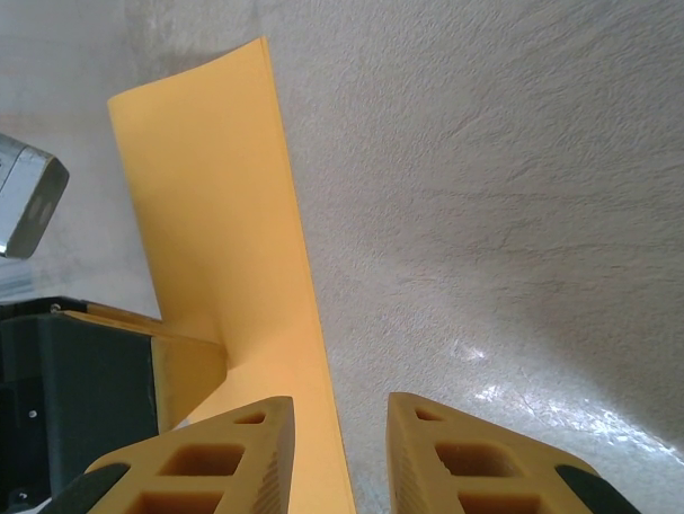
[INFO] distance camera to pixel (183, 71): 18.4 centimetres
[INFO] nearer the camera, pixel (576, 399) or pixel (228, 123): pixel (576, 399)
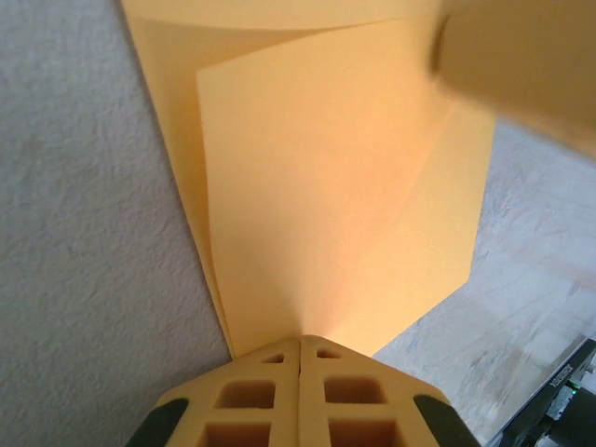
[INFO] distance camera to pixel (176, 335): 7.0 centimetres
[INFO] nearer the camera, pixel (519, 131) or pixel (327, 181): pixel (327, 181)
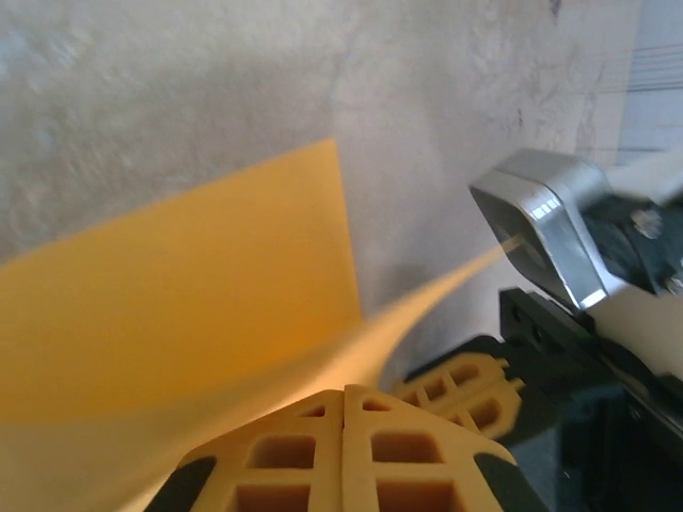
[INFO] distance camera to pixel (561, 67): 26.4 centimetres
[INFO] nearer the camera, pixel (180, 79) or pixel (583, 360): pixel (180, 79)
